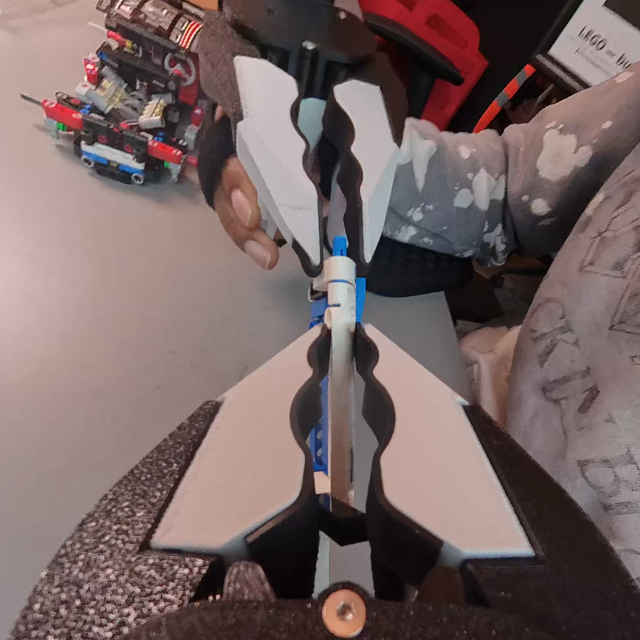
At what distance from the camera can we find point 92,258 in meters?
0.257

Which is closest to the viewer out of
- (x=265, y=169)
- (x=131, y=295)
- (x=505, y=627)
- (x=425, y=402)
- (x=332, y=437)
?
(x=505, y=627)

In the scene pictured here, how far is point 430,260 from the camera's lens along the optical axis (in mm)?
370

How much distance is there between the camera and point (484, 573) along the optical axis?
0.176ft

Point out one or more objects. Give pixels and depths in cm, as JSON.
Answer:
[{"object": "grey table", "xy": [38, 307], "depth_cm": 22.3}, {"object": "small brick assembly", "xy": [341, 298], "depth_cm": 13.2}]

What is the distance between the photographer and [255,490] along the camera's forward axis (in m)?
0.070

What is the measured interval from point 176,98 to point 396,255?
0.223 meters

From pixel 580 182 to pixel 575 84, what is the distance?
40.0cm

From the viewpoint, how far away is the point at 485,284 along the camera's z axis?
0.558m

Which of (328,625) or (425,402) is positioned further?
(425,402)

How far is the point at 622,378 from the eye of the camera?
19.7 cm

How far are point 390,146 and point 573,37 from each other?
0.630 meters

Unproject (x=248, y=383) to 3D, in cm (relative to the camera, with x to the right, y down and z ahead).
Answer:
(-1.9, 1.8, 10.2)

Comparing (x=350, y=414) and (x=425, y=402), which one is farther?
(x=350, y=414)

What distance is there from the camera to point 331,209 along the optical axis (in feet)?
0.688

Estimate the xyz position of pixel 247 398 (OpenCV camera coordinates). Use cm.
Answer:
(-1.8, 2.1, 9.6)

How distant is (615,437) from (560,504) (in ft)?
0.565

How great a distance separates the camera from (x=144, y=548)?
2.39 inches
